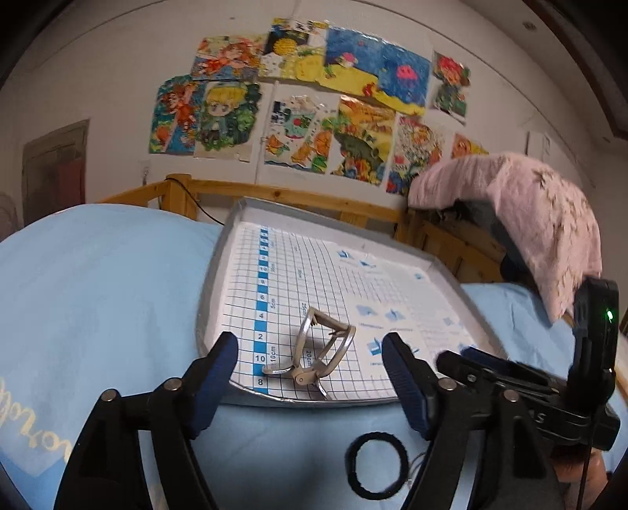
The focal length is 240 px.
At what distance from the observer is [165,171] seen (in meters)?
0.875

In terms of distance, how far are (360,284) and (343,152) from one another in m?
0.826

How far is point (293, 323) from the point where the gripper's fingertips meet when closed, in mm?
74

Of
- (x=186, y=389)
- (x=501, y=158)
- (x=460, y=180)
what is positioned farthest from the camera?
(x=460, y=180)

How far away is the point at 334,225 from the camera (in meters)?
0.343

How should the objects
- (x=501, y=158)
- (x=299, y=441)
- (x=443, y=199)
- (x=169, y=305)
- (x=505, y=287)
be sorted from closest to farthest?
1. (x=299, y=441)
2. (x=169, y=305)
3. (x=505, y=287)
4. (x=501, y=158)
5. (x=443, y=199)

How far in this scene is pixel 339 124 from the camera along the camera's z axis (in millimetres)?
866

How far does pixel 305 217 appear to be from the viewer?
328 mm

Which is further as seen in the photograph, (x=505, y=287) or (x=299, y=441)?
(x=505, y=287)

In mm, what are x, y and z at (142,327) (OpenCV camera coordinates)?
(-120, 39, 139)

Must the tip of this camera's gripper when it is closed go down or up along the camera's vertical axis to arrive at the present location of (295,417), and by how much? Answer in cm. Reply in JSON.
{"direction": "down", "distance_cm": 6.8}

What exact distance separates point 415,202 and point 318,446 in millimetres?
953

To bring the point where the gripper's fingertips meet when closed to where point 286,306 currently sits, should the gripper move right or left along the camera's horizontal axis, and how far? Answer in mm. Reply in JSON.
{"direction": "left", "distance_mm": 21}

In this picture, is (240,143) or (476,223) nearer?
(476,223)

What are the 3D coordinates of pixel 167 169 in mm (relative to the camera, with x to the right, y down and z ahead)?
(-641, -465, 873)

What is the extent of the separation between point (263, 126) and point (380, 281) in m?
0.861

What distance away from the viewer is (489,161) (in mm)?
493

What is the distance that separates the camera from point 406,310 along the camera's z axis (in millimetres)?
283

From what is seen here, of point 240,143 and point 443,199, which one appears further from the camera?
point 240,143

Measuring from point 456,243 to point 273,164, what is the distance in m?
0.782

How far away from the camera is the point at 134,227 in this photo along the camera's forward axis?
21.1 cm

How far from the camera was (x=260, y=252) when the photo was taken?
0.265 metres

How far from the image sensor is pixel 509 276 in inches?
18.95

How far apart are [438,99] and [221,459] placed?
4.421ft

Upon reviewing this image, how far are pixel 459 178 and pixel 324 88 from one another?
64.3cm

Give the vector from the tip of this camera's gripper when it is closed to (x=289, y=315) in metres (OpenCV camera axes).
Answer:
(-0.018, 0.002, 0.079)

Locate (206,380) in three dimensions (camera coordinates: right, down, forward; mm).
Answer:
(-38, 39, 76)
